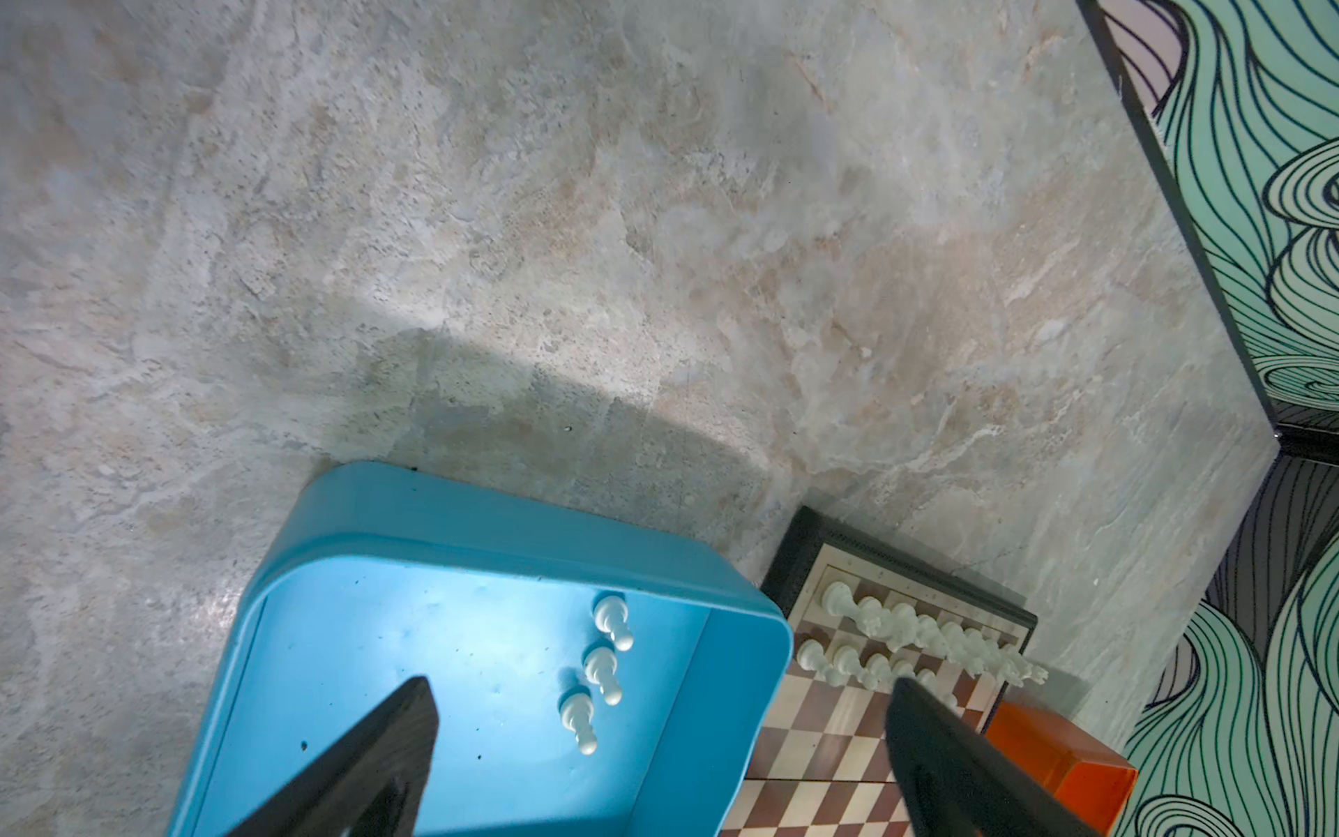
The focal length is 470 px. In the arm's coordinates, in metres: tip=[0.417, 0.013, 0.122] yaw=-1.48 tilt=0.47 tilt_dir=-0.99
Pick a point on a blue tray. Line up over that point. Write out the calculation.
Blue tray: at (490, 594)
Where the gripper would land: (549, 509)
Gap right in the image ≈ -0.023 m
Gap up in the image ≈ -0.036 m
Image right, in the arm's axes = (cos(yaw), sin(yaw)) = (cos(-1.48), sin(-1.48)) = (0.091, -0.996)
Image up, in the arm's axes = (-sin(yaw), cos(yaw)) = (0.996, 0.091)
Move = gap right × image right + gap up × image up = -0.023 × (0.091, -0.996) + (-0.036) × (0.996, 0.091) = (-0.038, 0.020) m
Target = tip + move = (0.417, 0.013) + (-0.038, 0.020) = (0.379, 0.033) m
Length of the move = √((-0.038)² + 0.020²) = 0.043 m
Lined up to begin with (within 0.02 m)? 0.043 ≥ 0.02, so no
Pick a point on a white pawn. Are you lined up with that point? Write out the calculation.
White pawn: at (579, 710)
Where the gripper would land: (549, 509)
Gap right in the image ≈ 0.009 m
Gap up in the image ≈ -0.098 m
Image right, in the arm's axes = (cos(yaw), sin(yaw)) = (cos(-1.48), sin(-1.48)) = (0.091, -0.996)
Image up, in the arm's axes = (-sin(yaw), cos(yaw)) = (0.996, 0.091)
Move = gap right × image right + gap up × image up = 0.009 × (0.091, -0.996) + (-0.098) × (0.996, 0.091) = (-0.097, -0.018) m
Target = tip + move = (0.417, 0.013) + (-0.097, -0.018) = (0.320, -0.005) m
Length of the move = √((-0.097)² + (-0.018)²) = 0.099 m
Lined up (within 0.02 m)? 0.099 ≥ 0.02, so no
